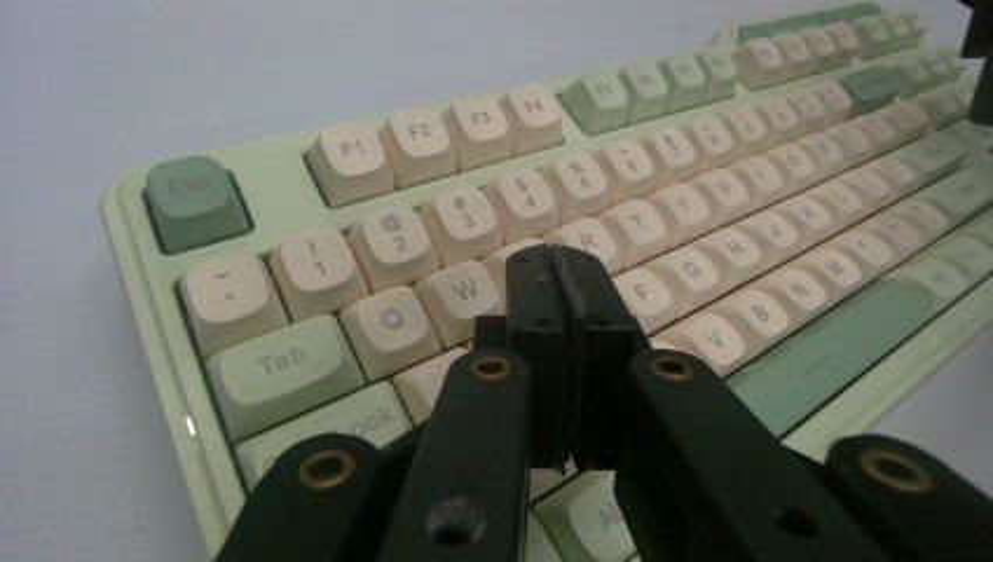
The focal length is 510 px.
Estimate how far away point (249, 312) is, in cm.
10.3
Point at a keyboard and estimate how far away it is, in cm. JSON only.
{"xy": [759, 165], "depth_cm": 17.0}
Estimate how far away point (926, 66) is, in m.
0.234
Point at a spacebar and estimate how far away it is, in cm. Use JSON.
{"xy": [802, 373], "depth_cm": 13.1}
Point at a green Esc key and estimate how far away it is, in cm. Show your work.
Position in the image: (195, 202)
Edge pixels: (183, 159), (207, 243)
Span in the image = √((207 - 183)² + (243 - 159)²) = 87 px
Physical span ≈ 1.9 cm
Depth = focal length × physical span / span in the image = 510 × 1.9 / 87 = 11.1 cm
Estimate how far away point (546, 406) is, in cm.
7.8
